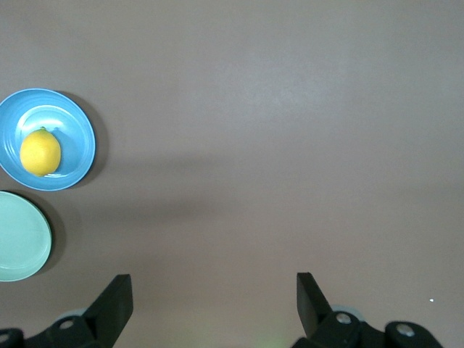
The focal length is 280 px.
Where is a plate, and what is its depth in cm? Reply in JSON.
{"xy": [31, 109], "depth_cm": 53.1}
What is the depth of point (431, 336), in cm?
9.5
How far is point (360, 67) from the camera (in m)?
0.543
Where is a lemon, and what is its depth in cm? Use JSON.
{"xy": [40, 148], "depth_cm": 49.3}
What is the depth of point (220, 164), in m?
0.573
